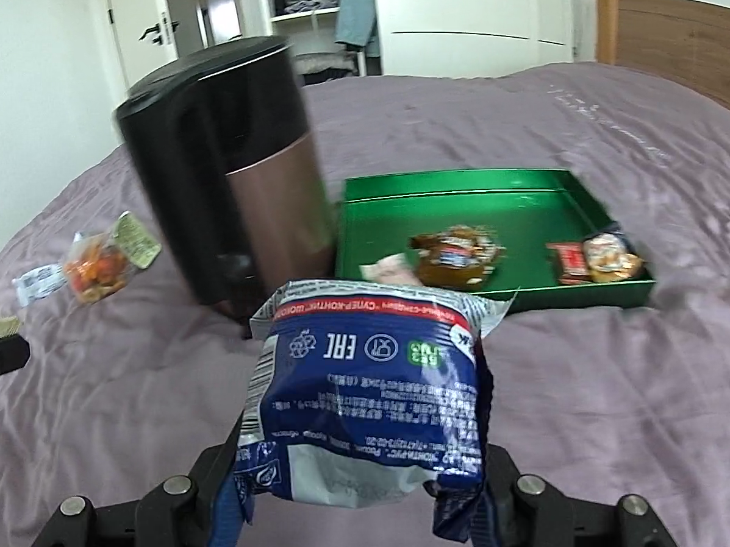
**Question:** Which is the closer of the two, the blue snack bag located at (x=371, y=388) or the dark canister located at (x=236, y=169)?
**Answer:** blue snack bag

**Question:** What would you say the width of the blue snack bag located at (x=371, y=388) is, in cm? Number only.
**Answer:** 6.2

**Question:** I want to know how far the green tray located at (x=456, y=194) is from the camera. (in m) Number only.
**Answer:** 0.439

